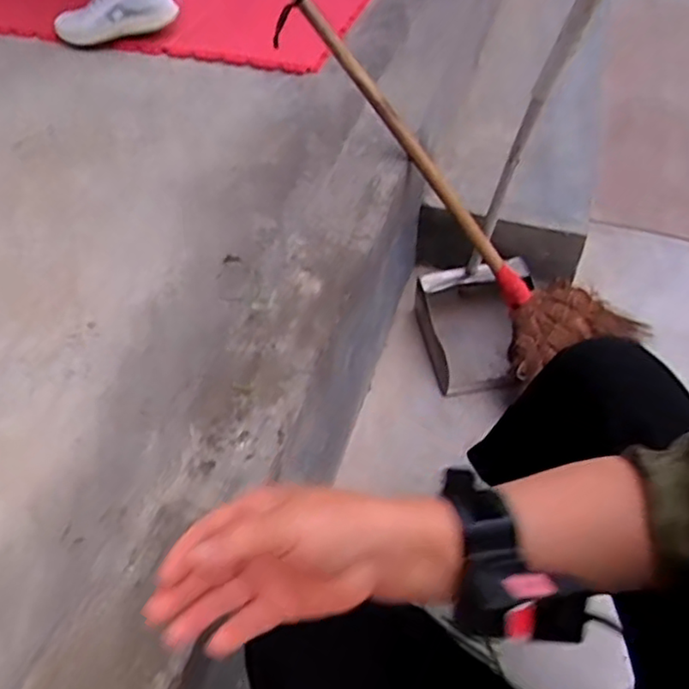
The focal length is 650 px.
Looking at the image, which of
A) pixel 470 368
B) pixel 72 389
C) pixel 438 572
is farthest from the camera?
pixel 470 368

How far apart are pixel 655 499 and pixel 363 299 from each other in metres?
0.573

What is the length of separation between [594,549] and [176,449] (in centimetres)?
42.5

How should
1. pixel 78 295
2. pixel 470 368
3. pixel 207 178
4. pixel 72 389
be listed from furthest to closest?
pixel 470 368 > pixel 207 178 > pixel 78 295 > pixel 72 389

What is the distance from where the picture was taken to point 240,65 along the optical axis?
1.228 m

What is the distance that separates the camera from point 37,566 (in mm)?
575

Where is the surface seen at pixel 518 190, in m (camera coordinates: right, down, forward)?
(0.390, -0.346, 1.449)

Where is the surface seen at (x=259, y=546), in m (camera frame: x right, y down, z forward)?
(-0.044, 0.103, 0.333)

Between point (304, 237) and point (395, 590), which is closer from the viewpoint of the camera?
point (395, 590)

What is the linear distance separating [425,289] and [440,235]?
5.57 inches

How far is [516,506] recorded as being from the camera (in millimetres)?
384

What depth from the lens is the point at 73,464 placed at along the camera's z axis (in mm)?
648

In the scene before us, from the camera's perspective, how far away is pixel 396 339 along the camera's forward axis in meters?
1.177

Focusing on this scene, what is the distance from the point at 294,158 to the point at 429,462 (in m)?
0.516

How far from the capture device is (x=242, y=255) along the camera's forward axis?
85.9cm

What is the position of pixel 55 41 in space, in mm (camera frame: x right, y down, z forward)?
(-610, -639, 1312)

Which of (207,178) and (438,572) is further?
(207,178)

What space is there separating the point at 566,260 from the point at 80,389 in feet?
3.037

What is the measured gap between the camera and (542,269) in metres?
1.283

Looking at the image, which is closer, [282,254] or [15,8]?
[282,254]

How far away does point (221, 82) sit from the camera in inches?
44.62

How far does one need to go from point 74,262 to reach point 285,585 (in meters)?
0.630

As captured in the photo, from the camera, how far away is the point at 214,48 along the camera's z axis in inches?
47.81
